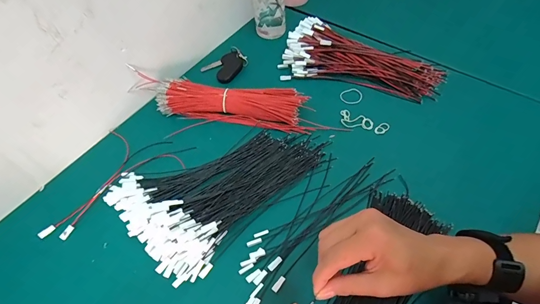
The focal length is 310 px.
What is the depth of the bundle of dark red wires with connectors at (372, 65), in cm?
55.8
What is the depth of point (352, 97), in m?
0.533
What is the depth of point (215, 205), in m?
0.429
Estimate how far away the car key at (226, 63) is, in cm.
57.9
